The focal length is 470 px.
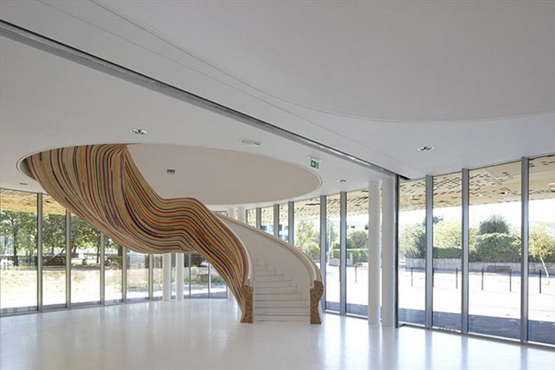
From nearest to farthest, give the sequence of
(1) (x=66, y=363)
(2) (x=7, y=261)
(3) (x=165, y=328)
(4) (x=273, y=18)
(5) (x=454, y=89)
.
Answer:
1. (4) (x=273, y=18)
2. (5) (x=454, y=89)
3. (1) (x=66, y=363)
4. (3) (x=165, y=328)
5. (2) (x=7, y=261)

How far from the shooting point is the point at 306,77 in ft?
16.5

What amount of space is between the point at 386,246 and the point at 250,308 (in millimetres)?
3728

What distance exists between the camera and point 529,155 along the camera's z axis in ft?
30.3

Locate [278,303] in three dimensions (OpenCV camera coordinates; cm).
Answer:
(3, 319, 1265)

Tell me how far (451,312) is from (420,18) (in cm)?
908

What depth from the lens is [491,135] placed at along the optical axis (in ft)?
24.5

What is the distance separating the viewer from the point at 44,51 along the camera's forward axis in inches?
176

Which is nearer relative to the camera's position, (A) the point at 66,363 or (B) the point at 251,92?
(B) the point at 251,92

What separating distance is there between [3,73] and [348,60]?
3.66 meters

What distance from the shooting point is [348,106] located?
19.8ft

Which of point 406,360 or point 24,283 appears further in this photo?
point 24,283

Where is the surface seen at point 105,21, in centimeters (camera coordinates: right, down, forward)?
(-141, -134, 386)

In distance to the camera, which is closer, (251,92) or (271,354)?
(251,92)

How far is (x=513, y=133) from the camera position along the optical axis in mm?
7359

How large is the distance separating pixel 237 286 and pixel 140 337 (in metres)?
3.02

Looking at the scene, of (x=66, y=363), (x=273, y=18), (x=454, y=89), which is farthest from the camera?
(x=66, y=363)

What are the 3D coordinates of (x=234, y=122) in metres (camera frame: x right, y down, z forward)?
(-0.62, -0.91, 6.84)

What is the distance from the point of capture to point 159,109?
6.26 meters

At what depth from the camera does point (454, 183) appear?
36.7 feet

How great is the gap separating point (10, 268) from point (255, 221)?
27.9 ft

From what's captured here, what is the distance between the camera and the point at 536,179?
9516mm

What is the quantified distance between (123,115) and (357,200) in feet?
30.9
